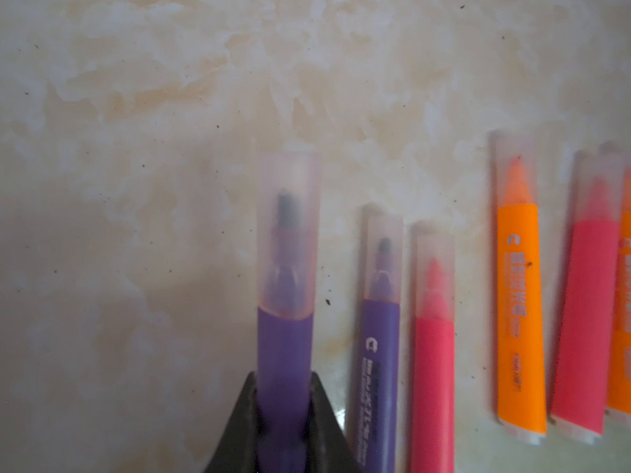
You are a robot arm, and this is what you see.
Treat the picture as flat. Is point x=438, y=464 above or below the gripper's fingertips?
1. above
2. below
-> 2
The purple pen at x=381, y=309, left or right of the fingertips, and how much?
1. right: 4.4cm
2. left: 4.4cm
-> 1
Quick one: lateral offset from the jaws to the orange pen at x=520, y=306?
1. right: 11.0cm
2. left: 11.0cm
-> 1
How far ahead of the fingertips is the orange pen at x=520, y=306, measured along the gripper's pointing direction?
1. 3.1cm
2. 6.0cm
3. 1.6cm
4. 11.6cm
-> 1
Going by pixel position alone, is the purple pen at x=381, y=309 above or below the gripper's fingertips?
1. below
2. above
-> 2
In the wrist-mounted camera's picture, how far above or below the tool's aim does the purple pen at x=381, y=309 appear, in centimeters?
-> Up: 1.2cm
